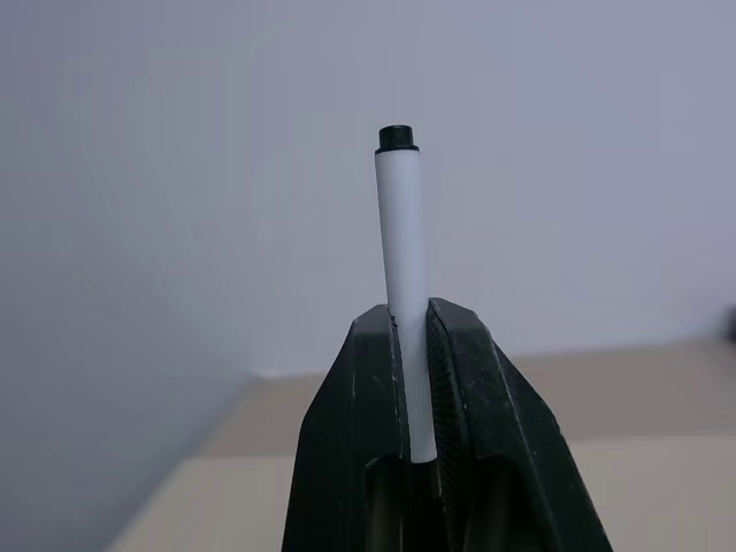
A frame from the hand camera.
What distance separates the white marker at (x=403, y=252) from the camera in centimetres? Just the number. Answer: 9.0
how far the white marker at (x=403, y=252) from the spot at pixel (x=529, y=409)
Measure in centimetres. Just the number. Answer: 3.9
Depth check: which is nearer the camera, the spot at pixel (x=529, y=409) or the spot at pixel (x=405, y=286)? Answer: spot at pixel (x=529, y=409)
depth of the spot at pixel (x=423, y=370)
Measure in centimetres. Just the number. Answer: 8.8
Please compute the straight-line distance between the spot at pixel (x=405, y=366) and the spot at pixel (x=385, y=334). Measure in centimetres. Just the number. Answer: 1.3
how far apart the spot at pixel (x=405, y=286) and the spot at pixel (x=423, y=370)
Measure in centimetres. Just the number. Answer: 1.7
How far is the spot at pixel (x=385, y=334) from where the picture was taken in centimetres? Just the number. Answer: 7.9
